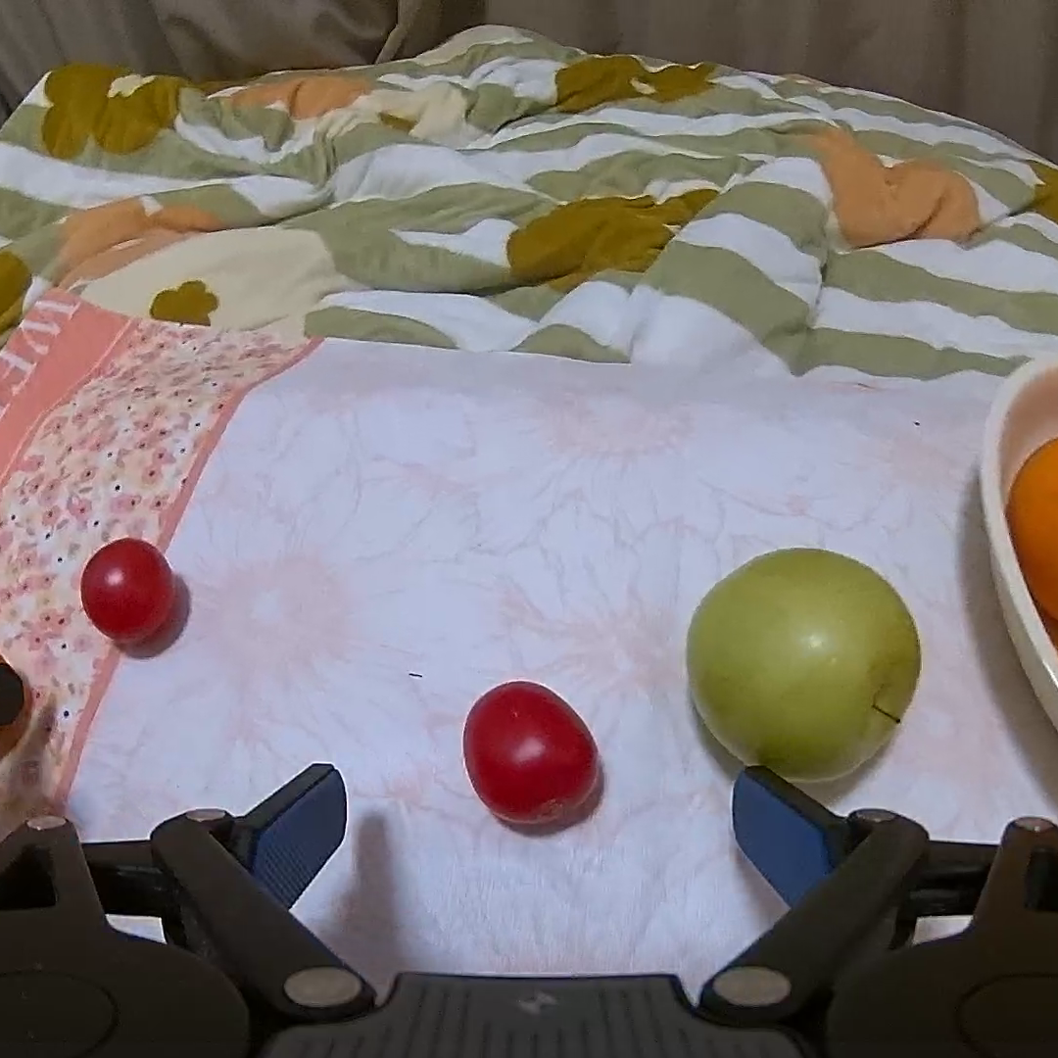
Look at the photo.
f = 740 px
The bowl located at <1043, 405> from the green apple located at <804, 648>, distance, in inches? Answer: It comes to 6.3 inches.
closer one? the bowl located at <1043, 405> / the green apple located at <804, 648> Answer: Closer: the green apple
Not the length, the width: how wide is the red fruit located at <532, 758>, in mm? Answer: 29 millimeters or so.
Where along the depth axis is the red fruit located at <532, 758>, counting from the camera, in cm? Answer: Depth: 16.0 centimeters.
